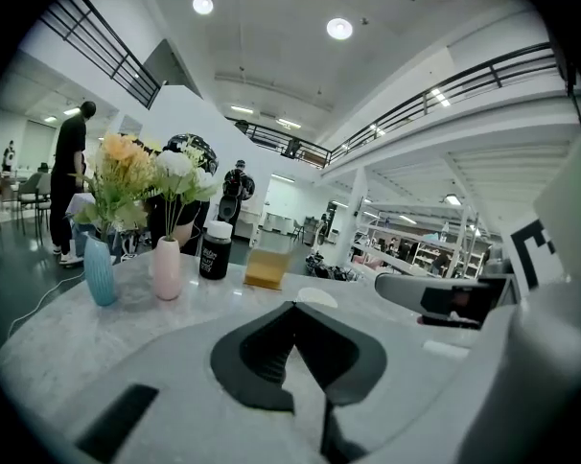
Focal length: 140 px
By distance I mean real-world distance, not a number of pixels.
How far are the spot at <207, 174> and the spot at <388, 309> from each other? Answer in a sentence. They're about 715 mm apart.
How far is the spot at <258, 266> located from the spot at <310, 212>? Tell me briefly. About 5333 mm apart.
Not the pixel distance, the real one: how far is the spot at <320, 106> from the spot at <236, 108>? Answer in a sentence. It comes to 3919 mm.
